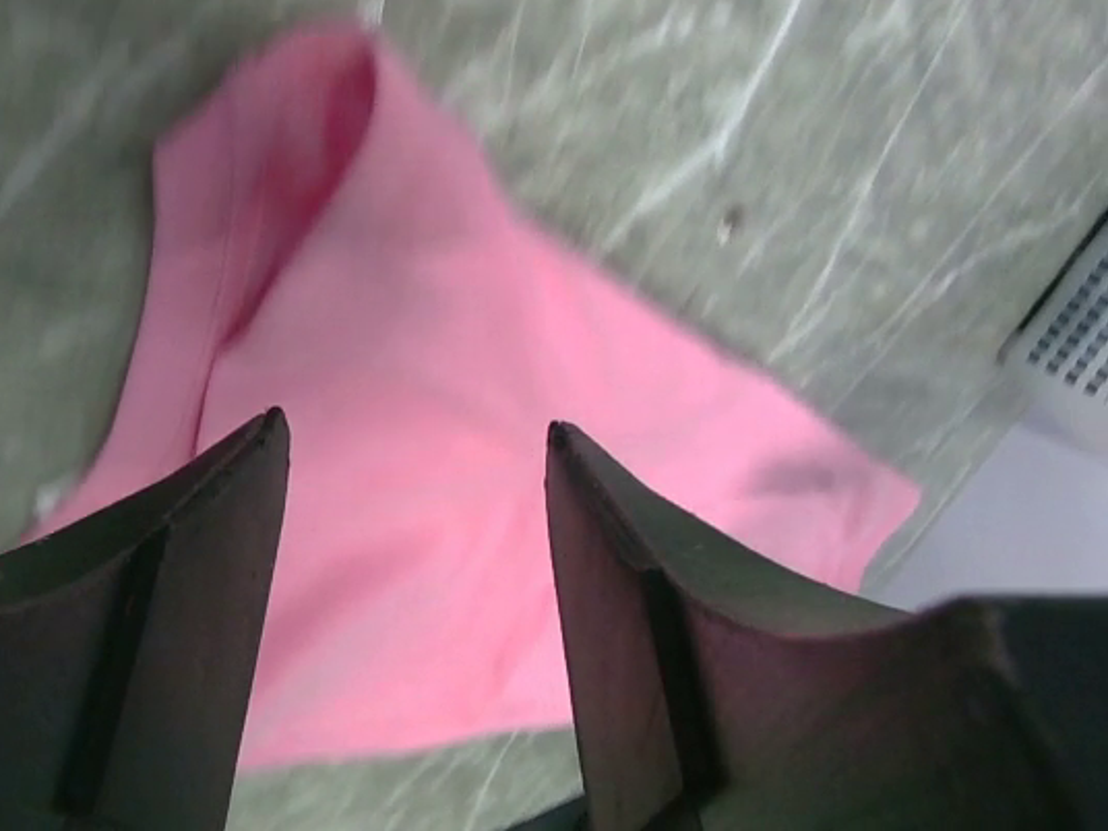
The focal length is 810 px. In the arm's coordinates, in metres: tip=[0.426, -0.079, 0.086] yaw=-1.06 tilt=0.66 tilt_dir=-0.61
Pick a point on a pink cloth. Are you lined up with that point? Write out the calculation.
Pink cloth: at (348, 271)
Going straight down, the gripper lands at: (257, 271)
Error right in the image ≈ 0.025 m
Error up in the image ≈ -0.008 m
Image right, in the arm's axes = (cos(yaw), sin(yaw)) = (cos(-1.06), sin(-1.06)) = (0.489, -0.872)
Image up, in the arm's axes = (-sin(yaw), cos(yaw)) = (0.872, 0.489)
Move = error right × image right + error up × image up = 0.025 × (0.489, -0.872) + (-0.008) × (0.872, 0.489) = (0.005, -0.026) m
New position = tip + move = (0.426, -0.079) + (0.005, -0.026) = (0.431, -0.105) m
Distance to move = √(0.005² + (-0.026)²) = 0.026 m
Lined up (within 0.02 m)? 0.026 ≥ 0.02, so no
